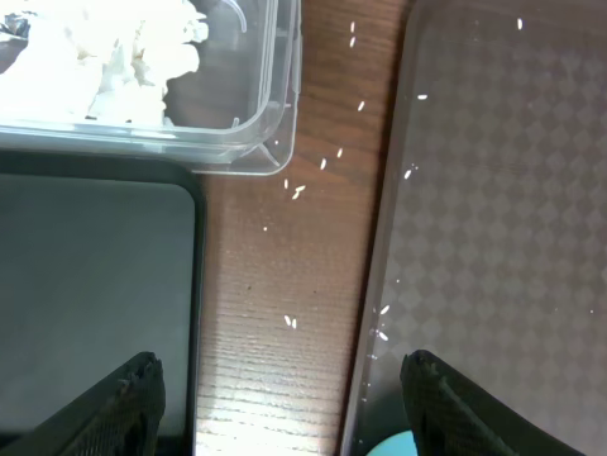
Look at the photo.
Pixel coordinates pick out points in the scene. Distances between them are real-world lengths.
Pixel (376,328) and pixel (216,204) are 129 mm apart.
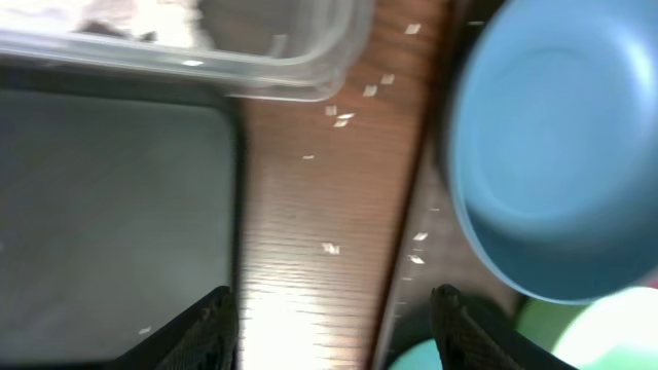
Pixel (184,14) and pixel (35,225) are 139 mm apart.
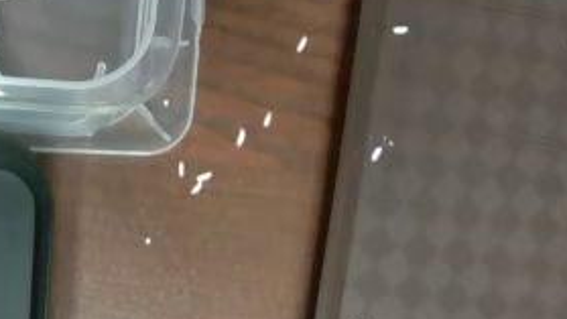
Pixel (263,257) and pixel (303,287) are 21 mm apart.
